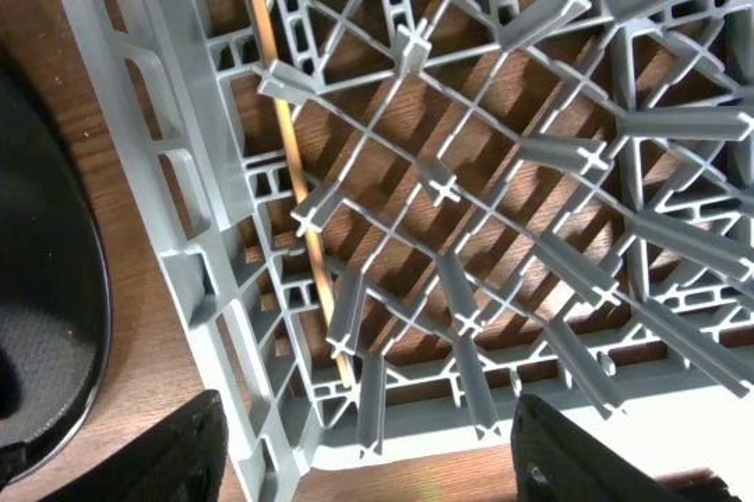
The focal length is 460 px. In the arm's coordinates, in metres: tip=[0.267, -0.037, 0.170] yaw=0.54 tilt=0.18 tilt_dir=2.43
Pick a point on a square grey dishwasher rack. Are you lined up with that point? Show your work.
Square grey dishwasher rack: at (736, 307)
Where the gripper would land: (379, 241)
Error right in the picture ≈ 0.199 m
Error up in the picture ≈ -0.036 m
Picture right, in the arm's axes = (cos(yaw), sin(yaw)) = (cos(0.54), sin(0.54)) = (0.858, 0.514)
Picture up, in the arm's axes = (-sin(yaw), cos(yaw)) = (-0.514, 0.858)
Move = error right * picture right + error up * picture up = 0.199 * (0.858, 0.514) + (-0.036) * (-0.514, 0.858) = (0.189, 0.071) m
New position = tip + move = (0.267, -0.037) + (0.189, 0.071) = (0.456, 0.034) m
Length of the move = sqrt(0.189^2 + 0.071^2) = 0.202 m
Lined up (within 0.02 m)? 0.202 >= 0.02, so no
